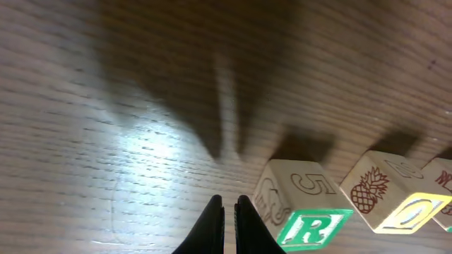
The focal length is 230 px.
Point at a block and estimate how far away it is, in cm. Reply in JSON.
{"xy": [301, 204], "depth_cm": 9.2}
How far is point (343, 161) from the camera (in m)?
0.126
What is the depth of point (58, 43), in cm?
6.9
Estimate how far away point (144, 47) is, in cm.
7.4
